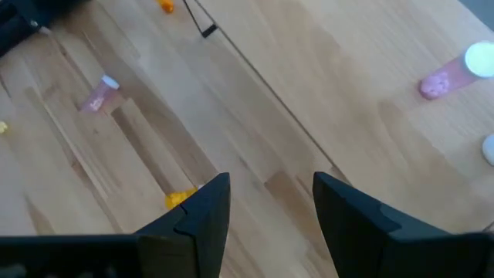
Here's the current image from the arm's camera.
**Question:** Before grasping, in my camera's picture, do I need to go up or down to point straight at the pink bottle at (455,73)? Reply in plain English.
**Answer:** Up, in the camera frame.

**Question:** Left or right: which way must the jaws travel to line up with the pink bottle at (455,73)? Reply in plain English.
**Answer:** My answer: right.

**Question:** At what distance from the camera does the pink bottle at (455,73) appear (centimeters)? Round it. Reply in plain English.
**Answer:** The depth is 19 centimetres.

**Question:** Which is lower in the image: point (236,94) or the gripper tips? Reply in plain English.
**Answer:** In the image, the gripper tips appear lower than point (236,94).

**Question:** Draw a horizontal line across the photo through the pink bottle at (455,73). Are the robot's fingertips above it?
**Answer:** No.

